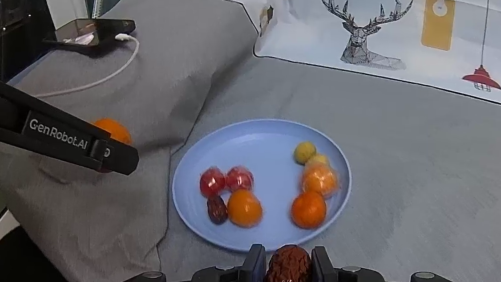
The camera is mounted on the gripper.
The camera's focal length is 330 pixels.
The orange located at 243,206 is roughly 36 mm across.
The small yellow-green fruit located at 305,151 is at a depth of 398 mm.
distance from the orange located at 243,206 to the wrinkled brown date located at 288,278 is roughly 219 mm
